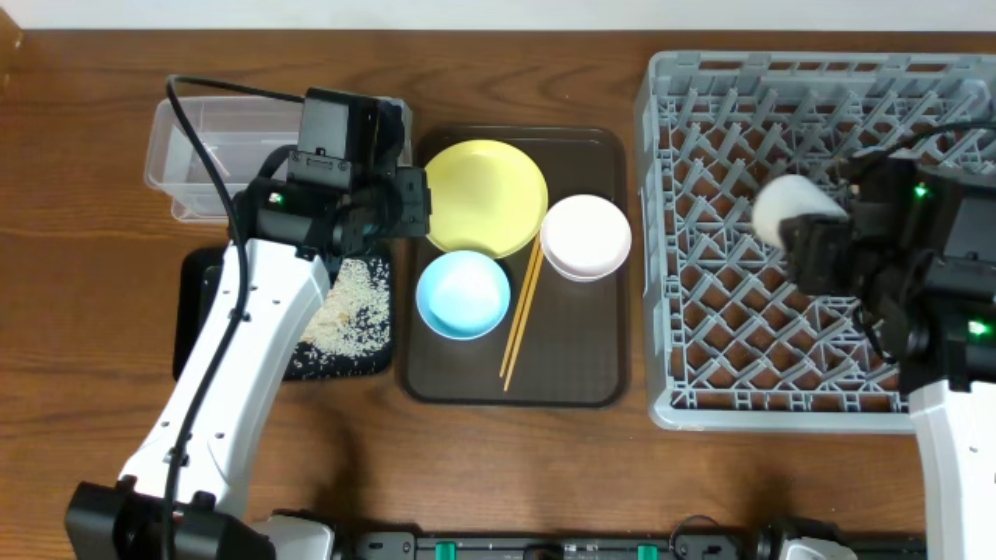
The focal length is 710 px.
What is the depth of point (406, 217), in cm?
67.3
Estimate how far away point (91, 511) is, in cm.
39.5
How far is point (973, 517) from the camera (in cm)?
41.8
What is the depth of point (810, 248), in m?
0.617
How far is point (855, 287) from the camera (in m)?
0.590
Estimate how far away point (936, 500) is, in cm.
45.1
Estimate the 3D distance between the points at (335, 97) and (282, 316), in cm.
17.9
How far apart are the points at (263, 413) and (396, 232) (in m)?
0.256
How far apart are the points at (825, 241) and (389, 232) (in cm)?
39.3
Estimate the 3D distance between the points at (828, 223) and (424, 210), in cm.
36.5
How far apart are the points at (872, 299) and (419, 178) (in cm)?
39.9
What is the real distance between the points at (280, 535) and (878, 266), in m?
0.529
